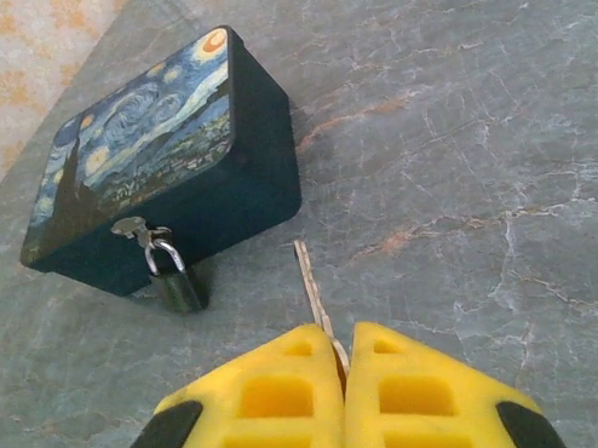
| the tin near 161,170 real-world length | 20.5 cm |
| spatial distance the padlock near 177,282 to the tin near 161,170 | 7.4 cm |
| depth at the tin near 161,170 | 27.3 cm |
